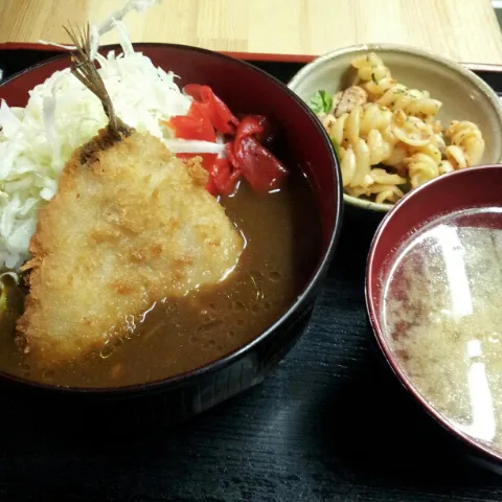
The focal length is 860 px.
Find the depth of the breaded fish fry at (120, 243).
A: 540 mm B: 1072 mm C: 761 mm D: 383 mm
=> D
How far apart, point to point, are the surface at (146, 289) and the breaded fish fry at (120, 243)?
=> 24 mm
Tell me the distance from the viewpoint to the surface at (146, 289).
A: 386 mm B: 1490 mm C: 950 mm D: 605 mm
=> A
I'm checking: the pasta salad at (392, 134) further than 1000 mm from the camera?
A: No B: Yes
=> A
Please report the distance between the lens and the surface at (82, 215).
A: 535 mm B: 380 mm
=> B
